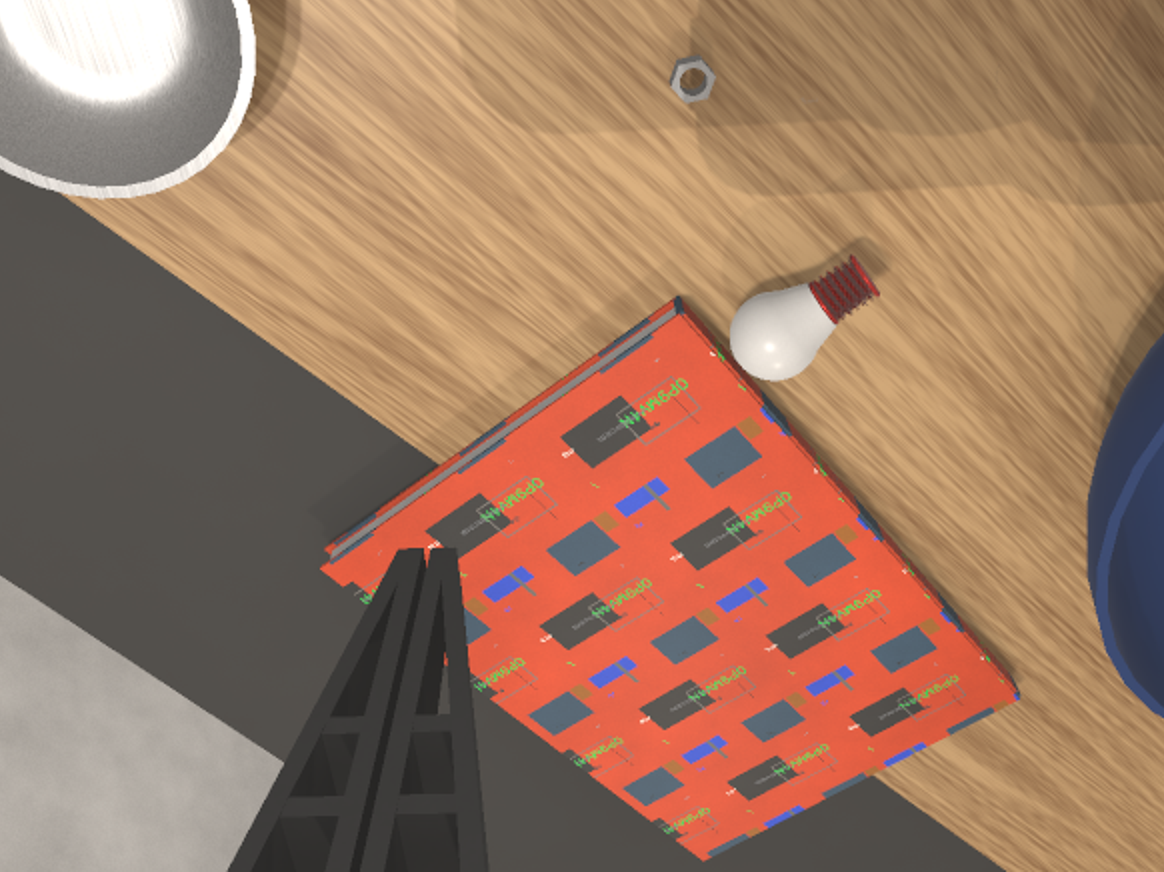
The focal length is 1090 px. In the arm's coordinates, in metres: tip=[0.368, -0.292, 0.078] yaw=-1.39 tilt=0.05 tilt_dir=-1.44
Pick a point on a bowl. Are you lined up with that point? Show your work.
Bowl: pixel (71, 41)
Where the gripper would land: (480, 134)
Error right in the image ≈ -0.092 m
Error up in the image ≈ 0.028 m
Image right, in the arm's axes = (cos(yaw), sin(yaw)) = (cos(-1.39), sin(-1.39)) = (0.180, -0.984)
Image up, in the arm's axes = (-sin(yaw), cos(yaw)) = (0.984, 0.180)
Move = error right × image right + error up × image up = -0.092 × (0.180, -0.984) + 0.028 × (0.984, 0.180) = (0.011, 0.096) m
New position = tip + move = (0.368, -0.292) + (0.011, 0.096) = (0.379, -0.196) m
Distance to move = √(0.011² + 0.096²) = 0.097 m
Lined up (within 0.02 m)? 0.097 ≥ 0.02, so no
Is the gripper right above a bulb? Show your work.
Bulb: pixel (797, 321)
Where the gripper would land: (480, 134)
Error right in the image ≈ 0.080 m
Error up in the image ≈ -0.047 m
Image right, in the arm's axes = (cos(yaw), sin(yaw)) = (cos(-1.39), sin(-1.39)) = (0.180, -0.984)
Image up, in the arm's axes = (-sin(yaw), cos(yaw)) = (0.984, 0.180)
Move = error right × image right + error up × image up = 0.080 × (0.180, -0.984) + (-0.047) × (0.984, 0.180) = (-0.032, -0.087) m
New position = tip + move = (0.368, -0.292) + (-0.032, -0.087) = (0.336, -0.379) m
Distance to move = √((-0.032)² + (-0.087)²) = 0.093 m
Lined up (within 0.02 m)? 0.093 ≥ 0.02, so no
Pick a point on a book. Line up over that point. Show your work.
Book: pixel (685, 593)
Where the gripper would land: (480, 134)
Error right in the image ≈ 0.053 m
Error up in the image ≈ -0.152 m
Image right, in the arm's axes = (cos(yaw), sin(yaw)) = (cos(-1.39), sin(-1.39)) = (0.180, -0.984)
Image up, in the arm's axes = (-sin(yaw), cos(yaw)) = (0.984, 0.180)
Move = error right × image right + error up × image up = 0.053 × (0.180, -0.984) + (-0.152) × (0.984, 0.180) = (-0.140, -0.080) m
New position = tip + move = (0.368, -0.292) + (-0.140, -0.080) = (0.228, -0.372) m
Distance to move = √((-0.140)² + (-0.080)²) = 0.161 m
Lined up before the move (within 0.02 m)? 0.161 ≥ 0.02, so no
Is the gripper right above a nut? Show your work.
Nut: pixel (701, 89)
Where the gripper would land: (480, 134)
Error right in the image ≈ 0.055 m
Error up in the image ≈ 0.010 m
Image right, in the arm's axes = (cos(yaw), sin(yaw)) = (cos(-1.39), sin(-1.39)) = (0.180, -0.984)
Image up, in the arm's axes = (-sin(yaw), cos(yaw)) = (0.984, 0.180)
Move = error right × image right + error up × image up = 0.055 × (0.180, -0.984) + 0.010 × (0.984, 0.180) = (0.020, -0.052) m
New position = tip + move = (0.368, -0.292) + (0.020, -0.052) = (0.388, -0.344) m
Distance to move = √(0.020² + (-0.052)²) = 0.056 m
Lined up (within 0.02 m)? 0.056 ≥ 0.02, so no
